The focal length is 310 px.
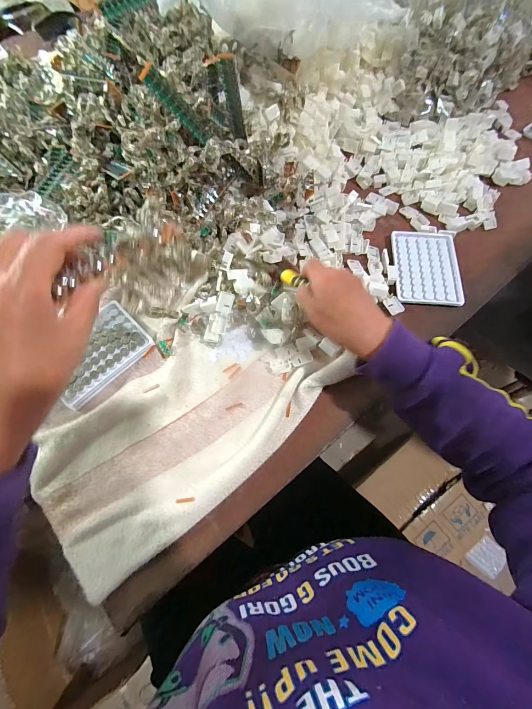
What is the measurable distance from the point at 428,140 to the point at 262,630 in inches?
30.00

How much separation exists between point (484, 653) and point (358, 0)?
0.72 meters

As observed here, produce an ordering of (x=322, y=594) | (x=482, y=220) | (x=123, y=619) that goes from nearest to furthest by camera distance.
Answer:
(x=322, y=594) → (x=123, y=619) → (x=482, y=220)

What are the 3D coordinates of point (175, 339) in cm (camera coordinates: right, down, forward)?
(-12.4, -2.0, 43.6)

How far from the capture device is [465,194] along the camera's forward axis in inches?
20.65

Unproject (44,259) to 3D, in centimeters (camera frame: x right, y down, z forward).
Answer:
(-12.9, -5.5, 18.7)

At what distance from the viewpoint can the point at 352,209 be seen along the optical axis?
0.52m

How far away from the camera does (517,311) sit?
26.25 inches

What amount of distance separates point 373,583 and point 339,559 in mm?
51

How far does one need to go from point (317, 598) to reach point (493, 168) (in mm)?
711

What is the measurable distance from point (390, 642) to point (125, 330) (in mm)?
422

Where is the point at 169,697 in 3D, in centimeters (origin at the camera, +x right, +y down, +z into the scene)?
(-7.1, 25.3, 23.1)

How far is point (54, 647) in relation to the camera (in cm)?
75.7

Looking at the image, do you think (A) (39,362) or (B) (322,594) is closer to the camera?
(A) (39,362)

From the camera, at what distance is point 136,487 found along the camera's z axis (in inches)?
14.49

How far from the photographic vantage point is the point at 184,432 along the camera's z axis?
38.9 cm

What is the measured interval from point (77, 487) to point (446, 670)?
1.249ft

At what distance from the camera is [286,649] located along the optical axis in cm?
22.7

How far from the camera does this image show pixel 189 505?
34.7 centimetres

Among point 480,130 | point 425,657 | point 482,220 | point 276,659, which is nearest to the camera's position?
point 425,657

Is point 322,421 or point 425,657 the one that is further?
point 322,421

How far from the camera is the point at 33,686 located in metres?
0.72

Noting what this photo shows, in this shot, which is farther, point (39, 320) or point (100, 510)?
point (100, 510)
